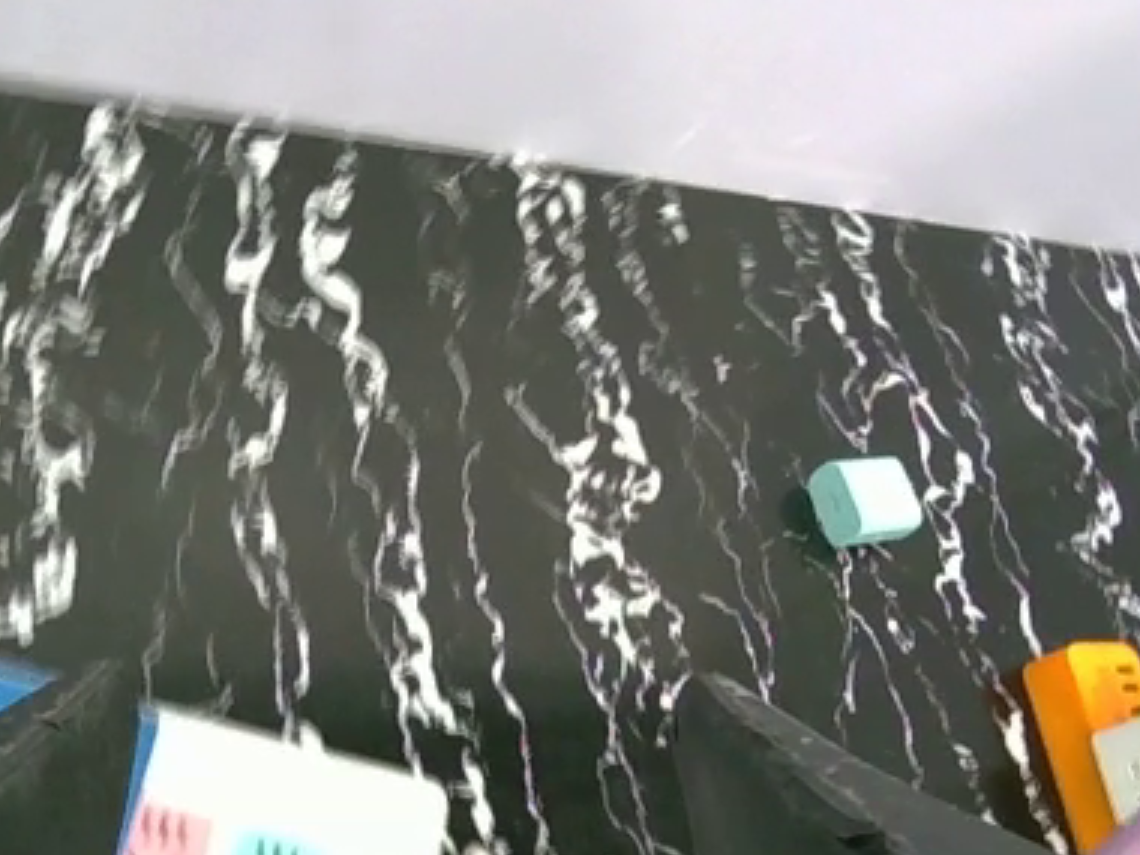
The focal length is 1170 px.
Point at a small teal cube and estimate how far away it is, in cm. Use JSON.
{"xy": [868, 505], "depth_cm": 59.4}
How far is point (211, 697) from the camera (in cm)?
46.8
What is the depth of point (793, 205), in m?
0.72
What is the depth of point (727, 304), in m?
0.67
